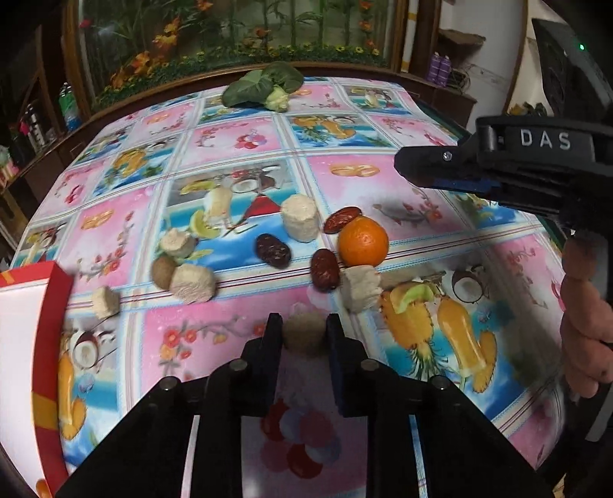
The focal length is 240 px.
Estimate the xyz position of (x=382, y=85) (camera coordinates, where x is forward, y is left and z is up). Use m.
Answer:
(0.433, -0.190, 0.419)

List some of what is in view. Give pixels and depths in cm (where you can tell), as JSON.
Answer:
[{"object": "red box", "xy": [54, 306]}, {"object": "tablecloth", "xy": [215, 337], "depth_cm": 12.6}, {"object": "small brown fruit", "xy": [163, 271], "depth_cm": 12.8}]

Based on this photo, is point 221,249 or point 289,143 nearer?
point 221,249

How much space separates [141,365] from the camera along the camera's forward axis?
11.0cm

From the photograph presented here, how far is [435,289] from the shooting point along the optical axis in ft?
0.487

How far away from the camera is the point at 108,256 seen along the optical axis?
0.159m

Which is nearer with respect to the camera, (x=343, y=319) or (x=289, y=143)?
(x=343, y=319)

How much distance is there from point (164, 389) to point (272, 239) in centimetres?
11.0

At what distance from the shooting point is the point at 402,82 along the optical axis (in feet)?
3.219

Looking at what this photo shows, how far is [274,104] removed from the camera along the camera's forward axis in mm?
321

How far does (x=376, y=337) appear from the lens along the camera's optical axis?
12.9 centimetres

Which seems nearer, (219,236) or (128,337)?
(128,337)

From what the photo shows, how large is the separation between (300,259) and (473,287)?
0.137 meters

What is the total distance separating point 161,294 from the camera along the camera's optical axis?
0.462 feet

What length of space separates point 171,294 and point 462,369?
0.197m

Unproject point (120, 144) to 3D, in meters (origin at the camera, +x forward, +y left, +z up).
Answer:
(0.304, 0.345, 0.215)

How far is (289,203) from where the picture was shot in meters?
0.158

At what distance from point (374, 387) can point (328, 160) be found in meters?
0.227
